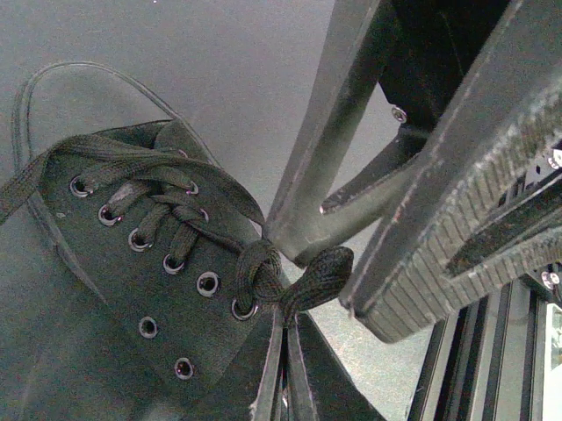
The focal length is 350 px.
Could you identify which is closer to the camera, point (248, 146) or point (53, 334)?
point (53, 334)

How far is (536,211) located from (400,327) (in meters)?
0.036

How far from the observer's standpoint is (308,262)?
0.091 m

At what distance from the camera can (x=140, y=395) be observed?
0.493 feet

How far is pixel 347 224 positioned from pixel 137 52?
8.58 inches

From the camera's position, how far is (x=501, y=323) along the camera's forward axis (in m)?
0.260

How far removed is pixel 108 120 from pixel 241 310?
0.102 metres

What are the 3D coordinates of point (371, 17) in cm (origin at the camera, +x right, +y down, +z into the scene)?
(1.9, -4.2, 7.4)

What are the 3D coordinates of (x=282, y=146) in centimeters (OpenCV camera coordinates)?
(0.0, -4.8, 25.2)

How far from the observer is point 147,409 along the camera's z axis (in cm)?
14.9

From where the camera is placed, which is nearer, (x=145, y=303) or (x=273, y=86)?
(x=145, y=303)

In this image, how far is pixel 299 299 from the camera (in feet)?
0.310

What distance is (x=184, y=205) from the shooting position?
14.5cm

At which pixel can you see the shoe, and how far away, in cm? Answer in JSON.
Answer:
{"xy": [132, 263], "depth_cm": 13.3}

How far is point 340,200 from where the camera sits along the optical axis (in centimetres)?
9.1

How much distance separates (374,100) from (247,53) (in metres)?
0.127

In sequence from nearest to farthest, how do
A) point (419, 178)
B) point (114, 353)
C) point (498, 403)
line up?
point (419, 178) < point (114, 353) < point (498, 403)

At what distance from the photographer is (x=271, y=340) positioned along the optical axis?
0.074 metres

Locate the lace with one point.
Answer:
(317,274)
